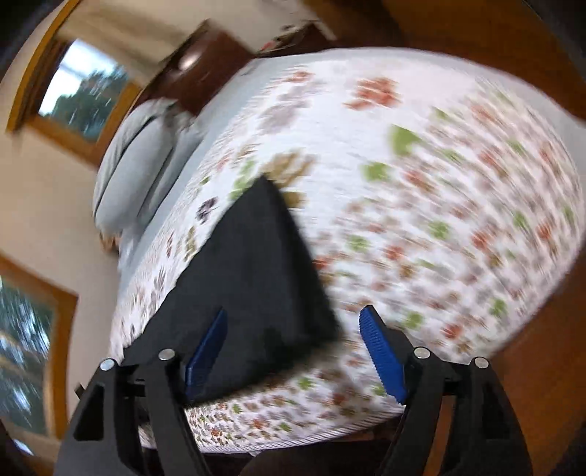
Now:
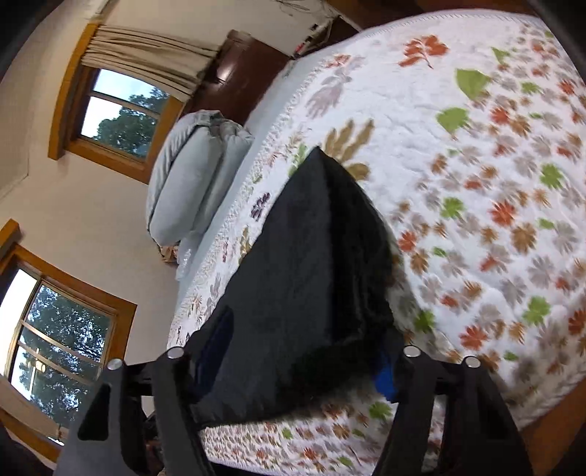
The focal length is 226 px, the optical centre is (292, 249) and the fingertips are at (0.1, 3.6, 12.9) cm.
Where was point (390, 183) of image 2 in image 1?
[318, 216]
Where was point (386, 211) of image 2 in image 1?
[311, 237]
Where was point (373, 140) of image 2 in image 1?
[312, 174]
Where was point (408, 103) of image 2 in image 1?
[346, 147]
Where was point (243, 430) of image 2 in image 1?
[197, 413]
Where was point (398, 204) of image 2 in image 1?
[320, 233]
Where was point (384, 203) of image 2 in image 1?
[310, 230]
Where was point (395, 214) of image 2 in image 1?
[317, 241]
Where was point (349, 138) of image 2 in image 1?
[293, 166]
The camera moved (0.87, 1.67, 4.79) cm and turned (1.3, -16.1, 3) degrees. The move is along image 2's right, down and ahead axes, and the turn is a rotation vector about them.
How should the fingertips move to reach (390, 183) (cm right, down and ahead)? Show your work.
Same point in image 1: (318, 216)
Lens distortion: too large to triangulate
Depth ≈ 13.9 cm
Right of the camera ≈ 6.7 cm
Down from the camera ≈ -4.5 cm
Offset = (right, down, depth) − fingertips = (6.7, -4.5, 13.9) − (0.1, 3.6, 12.9) = (6.6, -8.1, 1.0) cm
Would the fingertips close on that exact spot? no
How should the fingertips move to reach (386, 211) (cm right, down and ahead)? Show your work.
Same point in image 1: (311, 237)
Lens distortion: too large to triangulate
Depth ≈ 13.9 cm
Right of the camera ≈ 6.2 cm
Down from the camera ≈ -2.5 cm
Offset = (right, down, depth) − fingertips = (6.2, -2.5, 13.9) − (0.1, 3.6, 12.9) = (6.1, -6.1, 1.0) cm
Would the fingertips close on that exact spot? no
